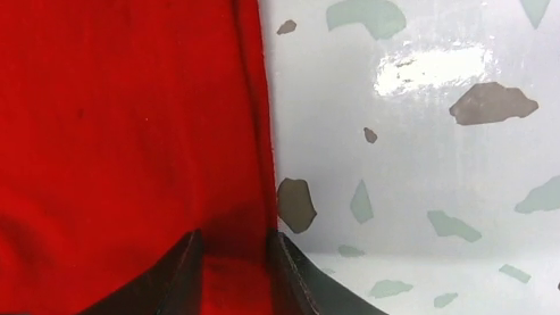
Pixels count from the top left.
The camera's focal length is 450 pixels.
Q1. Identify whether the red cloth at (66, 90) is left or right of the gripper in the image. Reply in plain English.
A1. The lateral correction needed for the red cloth at (66, 90) is to the left.

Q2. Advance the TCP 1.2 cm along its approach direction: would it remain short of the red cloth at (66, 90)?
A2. Yep

